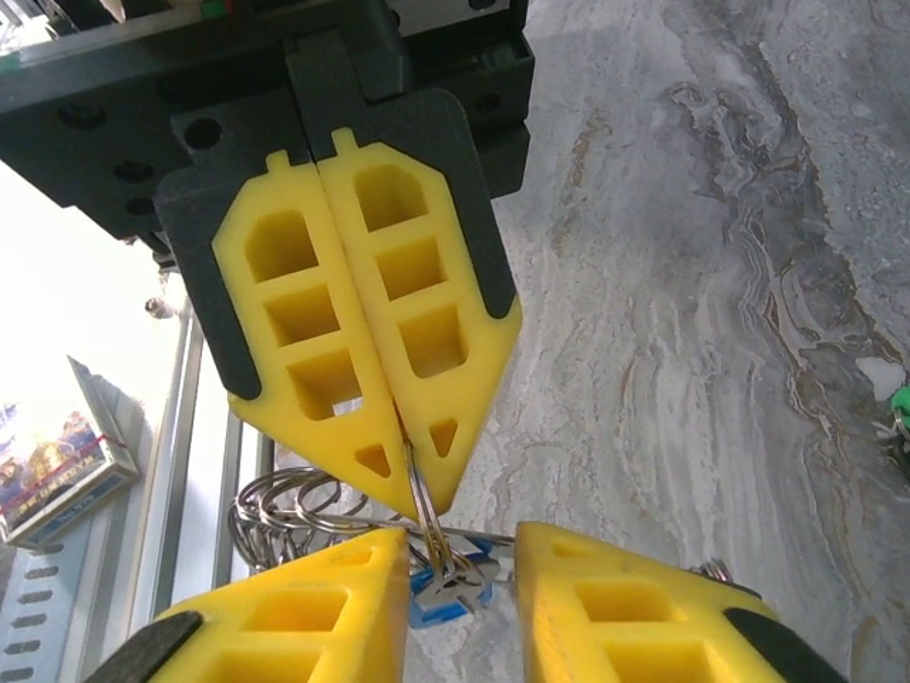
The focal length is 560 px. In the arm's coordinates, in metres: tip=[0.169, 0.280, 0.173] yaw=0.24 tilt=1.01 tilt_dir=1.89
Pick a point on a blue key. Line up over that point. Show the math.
Blue key: at (450, 598)
Where the gripper would land: (472, 565)
Gap right in the image: about -0.006 m
Gap up in the image: about -0.004 m
Image right, in the arm's axes = (cos(yaw), sin(yaw)) = (cos(0.24), sin(0.24)) = (0.971, 0.238)
Image up, in the arm's axes = (-sin(yaw), cos(yaw)) = (-0.238, 0.971)
Move = gap right * image right + gap up * image up = -0.006 * (0.971, 0.238) + (-0.004) * (-0.238, 0.971) = (-0.005, -0.005) m
New position = tip + move = (0.169, 0.280) + (-0.005, -0.005) = (0.164, 0.275) m
Length of the move = sqrt((-0.005)^2 + (-0.005)^2) = 0.007 m
Already lined up (within 0.02 m)? 0.007 < 0.02, so yes
